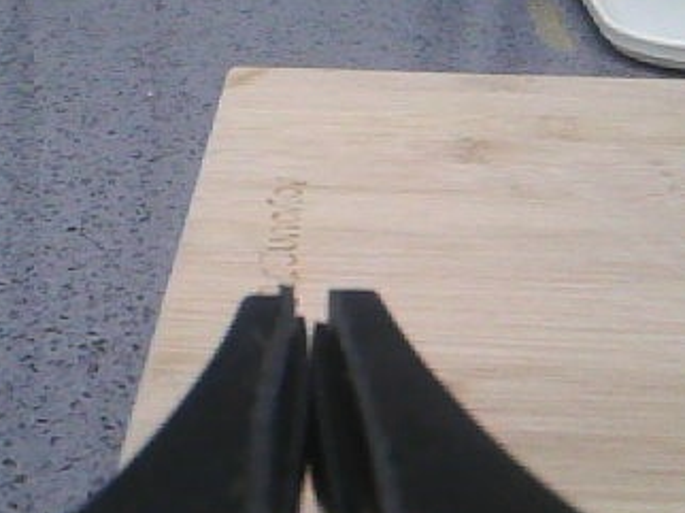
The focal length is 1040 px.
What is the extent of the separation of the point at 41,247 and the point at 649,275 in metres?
0.161

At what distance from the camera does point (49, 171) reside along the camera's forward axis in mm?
329

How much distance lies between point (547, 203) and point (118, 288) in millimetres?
118

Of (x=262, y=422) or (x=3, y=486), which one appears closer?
(x=262, y=422)

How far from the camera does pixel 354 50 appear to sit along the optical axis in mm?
431

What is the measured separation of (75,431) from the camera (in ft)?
0.746

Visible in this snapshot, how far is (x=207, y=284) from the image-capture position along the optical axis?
0.250m

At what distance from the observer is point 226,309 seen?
241mm

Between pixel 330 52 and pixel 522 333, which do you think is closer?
pixel 522 333

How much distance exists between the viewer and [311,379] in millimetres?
123

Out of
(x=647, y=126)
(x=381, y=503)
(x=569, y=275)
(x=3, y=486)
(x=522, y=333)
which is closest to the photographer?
(x=381, y=503)

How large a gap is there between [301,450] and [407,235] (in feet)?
0.536

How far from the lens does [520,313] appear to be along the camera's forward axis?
0.245 meters

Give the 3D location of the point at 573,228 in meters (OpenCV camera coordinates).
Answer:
(0.061, -0.008, 0.278)

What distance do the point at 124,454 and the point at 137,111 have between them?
191 millimetres

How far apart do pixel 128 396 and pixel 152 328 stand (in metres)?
0.026

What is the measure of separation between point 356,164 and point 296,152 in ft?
0.064

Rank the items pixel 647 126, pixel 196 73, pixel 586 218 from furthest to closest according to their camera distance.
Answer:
pixel 196 73, pixel 647 126, pixel 586 218

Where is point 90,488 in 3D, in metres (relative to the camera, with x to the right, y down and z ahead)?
(-0.049, 0.045, 0.212)

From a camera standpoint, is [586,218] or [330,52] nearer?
[586,218]

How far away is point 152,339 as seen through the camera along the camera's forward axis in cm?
23.2

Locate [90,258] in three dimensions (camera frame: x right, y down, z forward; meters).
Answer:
(-0.069, 0.001, 0.286)

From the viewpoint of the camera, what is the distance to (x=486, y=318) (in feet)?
0.795
